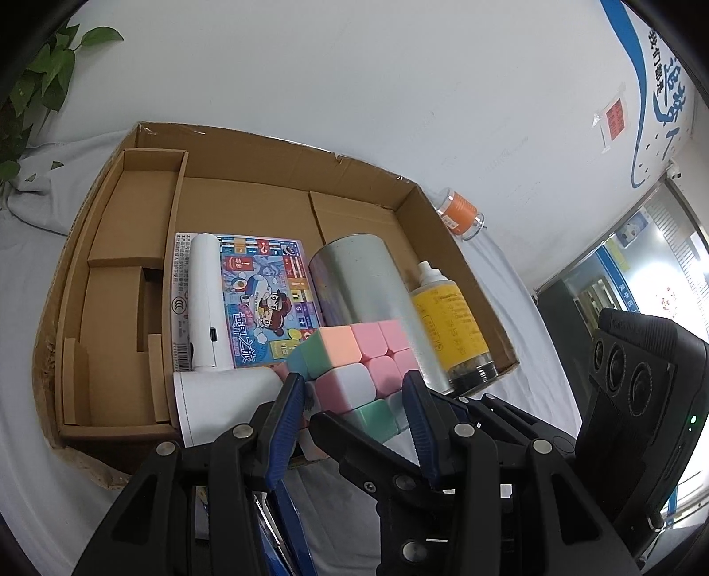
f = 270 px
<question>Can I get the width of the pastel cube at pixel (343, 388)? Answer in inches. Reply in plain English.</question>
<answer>About 1.0 inches.</answer>
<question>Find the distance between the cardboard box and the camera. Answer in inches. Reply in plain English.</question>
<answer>6.6 inches from the camera.</answer>
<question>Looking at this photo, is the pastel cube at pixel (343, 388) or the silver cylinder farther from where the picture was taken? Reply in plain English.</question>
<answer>My answer is the silver cylinder.</answer>
